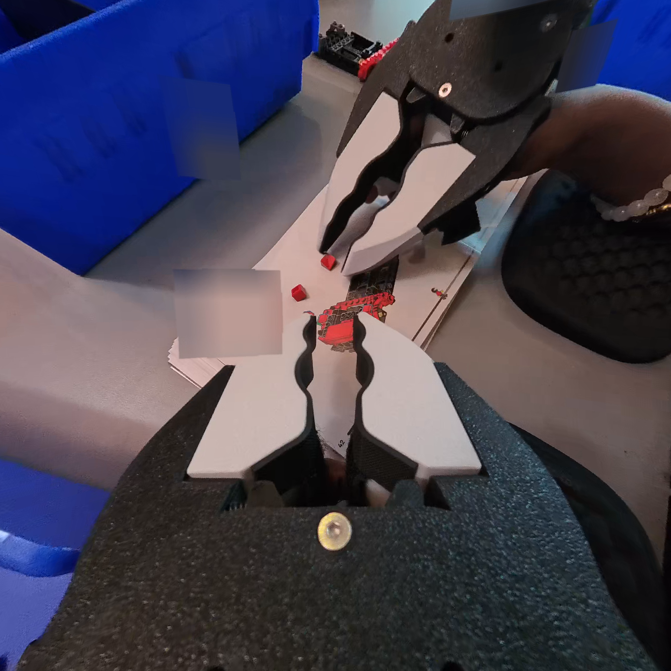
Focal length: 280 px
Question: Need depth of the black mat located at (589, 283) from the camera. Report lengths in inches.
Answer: about 7.6 inches

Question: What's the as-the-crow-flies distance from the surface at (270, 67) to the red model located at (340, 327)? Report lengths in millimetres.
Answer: about 225 millimetres

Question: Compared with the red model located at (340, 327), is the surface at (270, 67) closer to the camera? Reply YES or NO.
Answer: NO

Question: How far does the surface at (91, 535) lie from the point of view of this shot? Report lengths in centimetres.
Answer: about 5.4 centimetres

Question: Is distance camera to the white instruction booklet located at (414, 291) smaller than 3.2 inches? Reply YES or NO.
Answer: NO

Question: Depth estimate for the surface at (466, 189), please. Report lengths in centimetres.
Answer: about 14.0 centimetres

